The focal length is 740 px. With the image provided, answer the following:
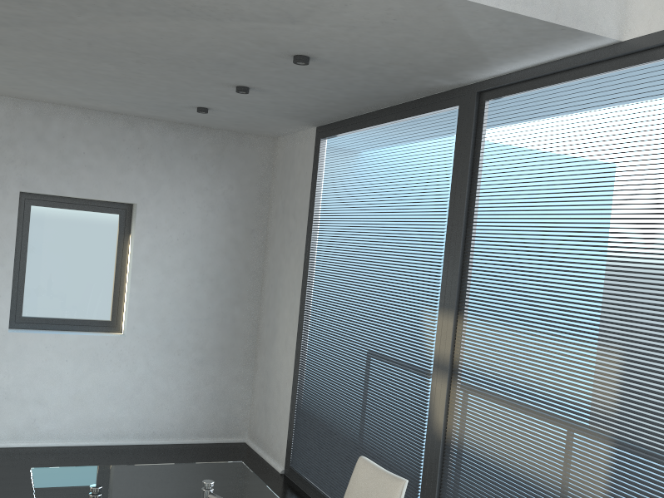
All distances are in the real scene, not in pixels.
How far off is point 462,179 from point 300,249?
2.13 m

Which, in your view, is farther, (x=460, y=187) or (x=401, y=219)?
(x=401, y=219)

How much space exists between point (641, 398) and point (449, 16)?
160cm

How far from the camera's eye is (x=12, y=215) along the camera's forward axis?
18.4ft

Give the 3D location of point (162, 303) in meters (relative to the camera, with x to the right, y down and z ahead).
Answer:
(-1.42, 0.46, 6.14)

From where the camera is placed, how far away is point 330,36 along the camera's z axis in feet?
10.7

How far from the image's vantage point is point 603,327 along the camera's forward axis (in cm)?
296

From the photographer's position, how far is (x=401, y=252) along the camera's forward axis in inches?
173

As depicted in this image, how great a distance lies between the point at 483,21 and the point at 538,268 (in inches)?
43.1

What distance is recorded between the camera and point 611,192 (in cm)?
299

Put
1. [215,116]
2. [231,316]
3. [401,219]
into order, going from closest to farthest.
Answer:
[401,219], [215,116], [231,316]

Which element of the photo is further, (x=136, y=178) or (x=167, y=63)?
(x=136, y=178)

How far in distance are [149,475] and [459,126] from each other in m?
2.33

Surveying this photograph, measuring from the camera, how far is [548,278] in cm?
327

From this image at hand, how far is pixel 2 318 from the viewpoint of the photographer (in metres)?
5.62

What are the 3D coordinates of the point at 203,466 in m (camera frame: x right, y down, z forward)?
(-0.58, 0.99, 3.30)

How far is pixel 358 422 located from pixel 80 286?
9.06 ft

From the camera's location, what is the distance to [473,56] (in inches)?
133

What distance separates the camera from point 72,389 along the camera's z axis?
19.2 ft

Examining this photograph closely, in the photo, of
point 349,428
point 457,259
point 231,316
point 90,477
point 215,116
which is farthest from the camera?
point 231,316

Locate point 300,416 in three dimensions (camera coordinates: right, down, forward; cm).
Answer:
(-23, 126, 549)

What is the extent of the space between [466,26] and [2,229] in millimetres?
4107

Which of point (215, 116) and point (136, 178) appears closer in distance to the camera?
point (215, 116)
